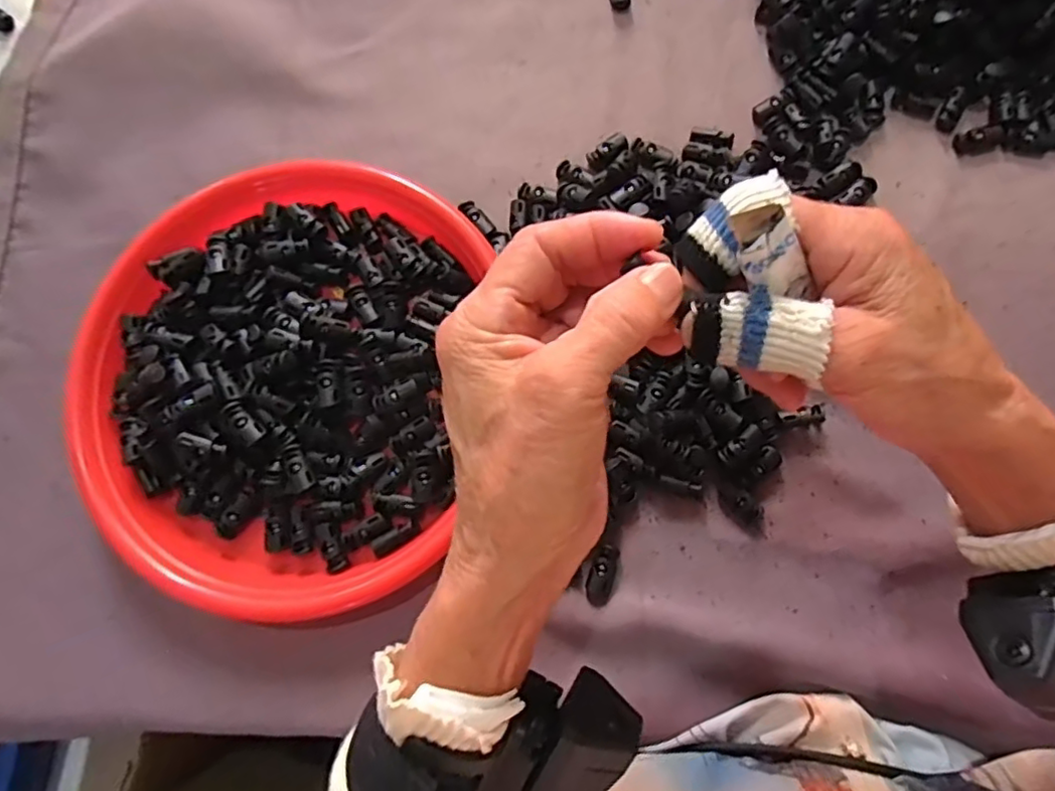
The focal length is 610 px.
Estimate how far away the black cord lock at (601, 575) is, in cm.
34.6
